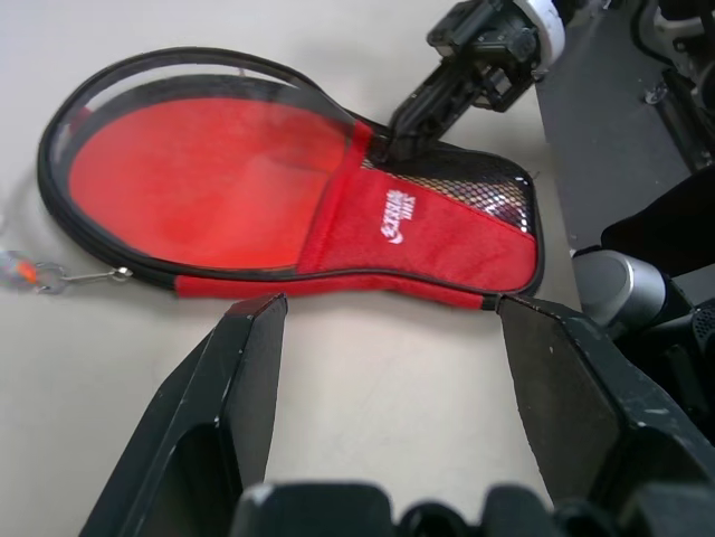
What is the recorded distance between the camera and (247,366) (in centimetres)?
7.0

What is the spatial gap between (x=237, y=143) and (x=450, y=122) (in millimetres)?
126

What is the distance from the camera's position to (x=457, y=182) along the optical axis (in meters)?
0.270

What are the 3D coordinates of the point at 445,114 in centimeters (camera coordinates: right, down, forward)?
(5.1, -9.0, 25.4)

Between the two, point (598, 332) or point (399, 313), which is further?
point (399, 313)

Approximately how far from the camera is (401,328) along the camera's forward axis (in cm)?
23.7

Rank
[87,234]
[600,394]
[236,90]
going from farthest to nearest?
[236,90]
[87,234]
[600,394]

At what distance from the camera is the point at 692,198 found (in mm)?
816

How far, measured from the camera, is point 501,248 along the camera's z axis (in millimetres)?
248

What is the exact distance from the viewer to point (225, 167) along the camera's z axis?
0.248 meters

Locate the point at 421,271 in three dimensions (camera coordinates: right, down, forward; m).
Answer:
(0.034, 0.000, 0.233)

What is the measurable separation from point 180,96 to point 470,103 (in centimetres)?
17.3

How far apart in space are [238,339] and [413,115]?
0.212m

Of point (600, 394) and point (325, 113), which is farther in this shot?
point (325, 113)

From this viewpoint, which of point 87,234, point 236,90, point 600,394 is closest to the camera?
point 600,394

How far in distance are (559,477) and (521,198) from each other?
22.7 cm

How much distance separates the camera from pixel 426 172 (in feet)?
0.891

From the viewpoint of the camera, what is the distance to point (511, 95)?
25.4 centimetres

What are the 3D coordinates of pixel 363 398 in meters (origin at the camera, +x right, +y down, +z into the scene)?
(0.003, 0.062, 0.215)

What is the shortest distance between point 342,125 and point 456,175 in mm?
79

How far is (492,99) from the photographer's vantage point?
255mm

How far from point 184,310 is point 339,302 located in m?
0.079

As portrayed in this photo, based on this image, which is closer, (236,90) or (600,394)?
(600,394)
